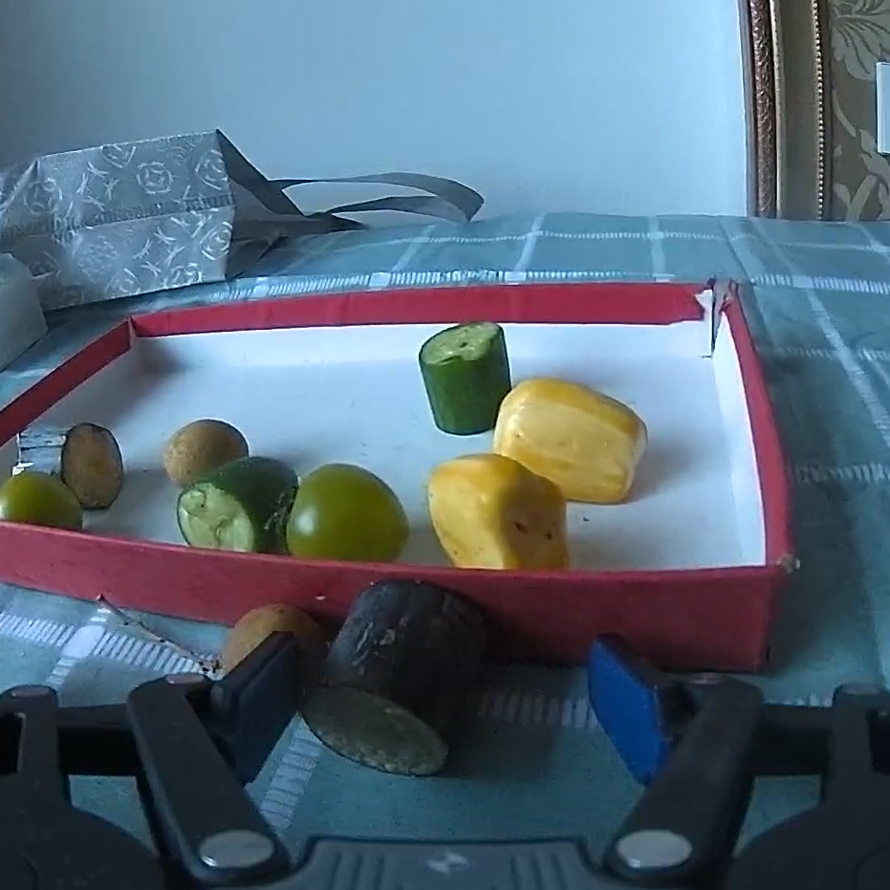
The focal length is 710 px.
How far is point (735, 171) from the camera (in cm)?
63.3
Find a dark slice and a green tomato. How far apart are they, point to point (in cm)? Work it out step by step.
Dark slice: at (403, 659), depth ≈ 14.2 cm
Green tomato: at (345, 516), depth ≈ 19.8 cm
Gap in the image plane ≈ 3.2 cm
Depth gap = 19.8 − 14.2 = 5.6 cm
Total distance = √(gap in the image plane² + depth gap²) = √(3.2² + 5.6²) = 6.4 cm
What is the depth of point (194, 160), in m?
0.46
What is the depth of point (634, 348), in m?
0.31
